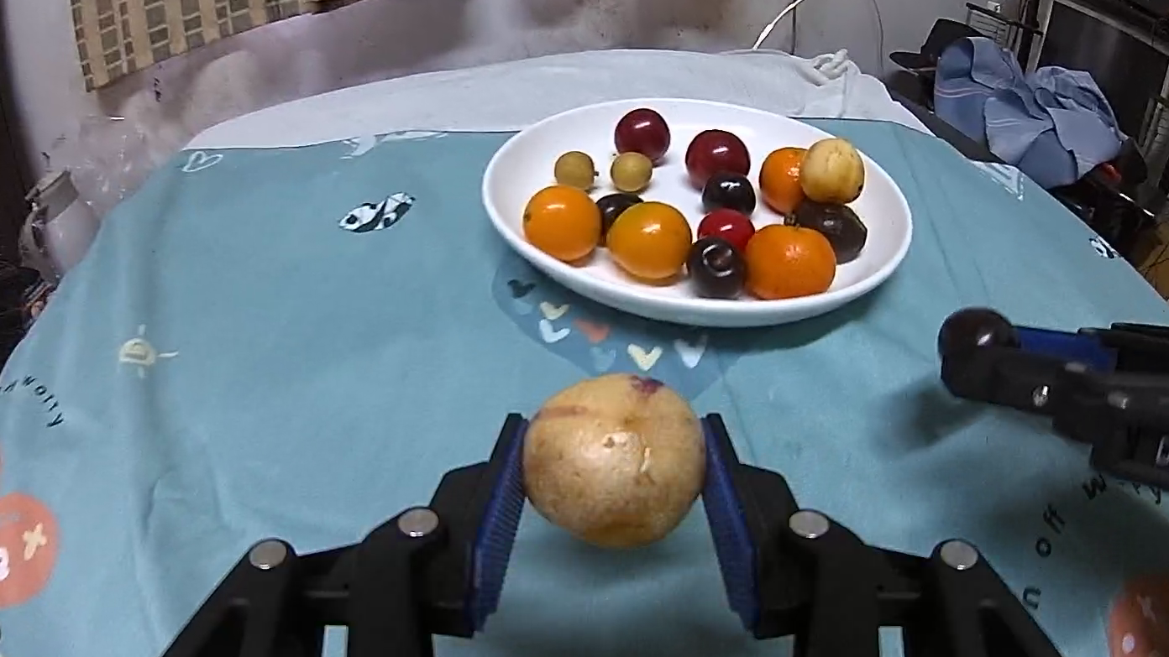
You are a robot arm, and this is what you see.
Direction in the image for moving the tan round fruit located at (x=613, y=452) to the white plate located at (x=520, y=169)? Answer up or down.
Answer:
up
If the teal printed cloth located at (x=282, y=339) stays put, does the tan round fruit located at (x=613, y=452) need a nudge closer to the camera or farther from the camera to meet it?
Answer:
farther
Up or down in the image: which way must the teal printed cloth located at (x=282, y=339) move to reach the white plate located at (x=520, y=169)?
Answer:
up
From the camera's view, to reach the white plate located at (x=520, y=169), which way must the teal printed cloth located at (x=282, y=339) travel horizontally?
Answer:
right
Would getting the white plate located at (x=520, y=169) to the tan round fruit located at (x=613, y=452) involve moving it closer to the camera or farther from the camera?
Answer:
closer
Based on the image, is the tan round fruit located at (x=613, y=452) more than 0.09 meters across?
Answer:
no
